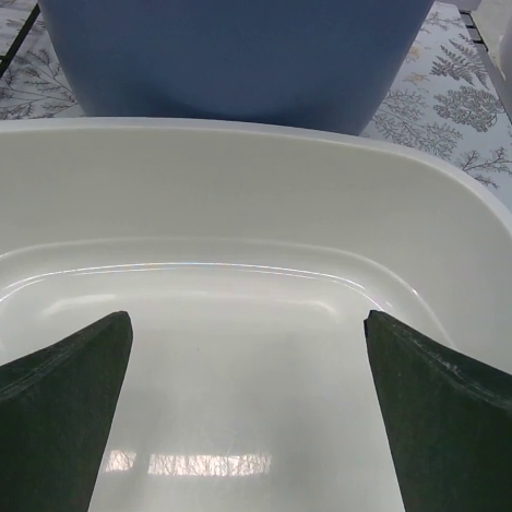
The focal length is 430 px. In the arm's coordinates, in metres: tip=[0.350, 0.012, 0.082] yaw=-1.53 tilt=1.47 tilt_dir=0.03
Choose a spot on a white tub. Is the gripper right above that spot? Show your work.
White tub: pixel (247, 242)
Going straight down, the gripper lands at: (232, 386)
Offset right in the picture ≈ 0.005 m
Offset up in the picture ≈ 0.076 m
Picture right, in the arm's axes = (cos(yaw), sin(yaw)) = (cos(-1.53), sin(-1.53)) = (0.041, -0.999)
Picture up, in the arm's axes = (-sin(yaw), cos(yaw)) = (0.999, 0.041)
Move = offset right * picture right + offset up * picture up = 0.005 * (0.041, -0.999) + 0.076 * (0.999, 0.041) = (0.076, -0.002) m
Goal = tip + move = (0.350, 0.012) + (0.076, -0.002) = (0.426, 0.010) m
Length of the move = sqrt(0.076^2 + (-0.002)^2) = 0.076 m
Lined up (within 0.02 m)? 0.076 >= 0.02, so no
